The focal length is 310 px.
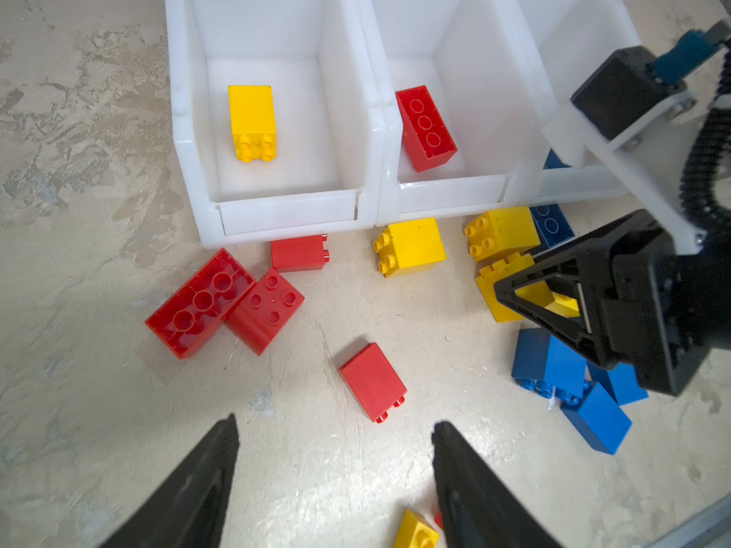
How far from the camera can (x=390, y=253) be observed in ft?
0.752

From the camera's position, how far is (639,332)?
16.2 centimetres

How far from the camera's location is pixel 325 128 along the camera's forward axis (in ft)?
0.857

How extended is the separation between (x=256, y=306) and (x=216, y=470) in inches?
4.85

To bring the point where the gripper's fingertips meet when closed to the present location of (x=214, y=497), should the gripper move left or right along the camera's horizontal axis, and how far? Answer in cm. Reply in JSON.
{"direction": "left", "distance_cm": 3.2}

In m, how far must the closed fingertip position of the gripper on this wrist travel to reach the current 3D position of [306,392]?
0.124

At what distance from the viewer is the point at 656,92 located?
0.146 m

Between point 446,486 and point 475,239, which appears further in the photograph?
point 475,239

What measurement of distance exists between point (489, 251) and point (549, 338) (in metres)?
0.072

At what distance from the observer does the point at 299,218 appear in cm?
19.8

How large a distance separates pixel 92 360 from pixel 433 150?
285mm

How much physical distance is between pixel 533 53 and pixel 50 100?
36.4 centimetres

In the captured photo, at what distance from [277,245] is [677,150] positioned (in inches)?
8.47

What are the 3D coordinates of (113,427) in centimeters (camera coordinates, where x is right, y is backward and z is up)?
(-15.6, -17.8, -8.9)

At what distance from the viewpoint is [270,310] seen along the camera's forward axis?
0.196 m

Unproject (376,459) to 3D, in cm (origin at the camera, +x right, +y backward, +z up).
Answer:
(0.6, -21.4, -11.9)

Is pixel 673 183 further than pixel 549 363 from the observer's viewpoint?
No

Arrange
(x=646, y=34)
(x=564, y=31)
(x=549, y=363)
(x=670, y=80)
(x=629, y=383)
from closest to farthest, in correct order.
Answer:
(x=670, y=80) < (x=549, y=363) < (x=629, y=383) < (x=564, y=31) < (x=646, y=34)

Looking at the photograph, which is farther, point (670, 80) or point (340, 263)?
point (340, 263)

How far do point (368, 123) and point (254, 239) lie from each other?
99mm

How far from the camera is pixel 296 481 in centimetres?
19.8

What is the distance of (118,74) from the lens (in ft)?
0.749

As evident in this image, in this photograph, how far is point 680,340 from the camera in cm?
15.7

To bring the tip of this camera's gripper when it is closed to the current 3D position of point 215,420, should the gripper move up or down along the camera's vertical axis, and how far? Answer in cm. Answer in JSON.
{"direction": "down", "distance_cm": 4.1}

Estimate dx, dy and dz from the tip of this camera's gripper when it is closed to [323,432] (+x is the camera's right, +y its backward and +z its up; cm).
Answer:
(-2.1, -11.3, -5.2)

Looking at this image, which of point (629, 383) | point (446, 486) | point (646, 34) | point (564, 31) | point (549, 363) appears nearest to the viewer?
point (446, 486)

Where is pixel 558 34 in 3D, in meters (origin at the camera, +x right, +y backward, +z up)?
(0.189, -0.316, 0.222)
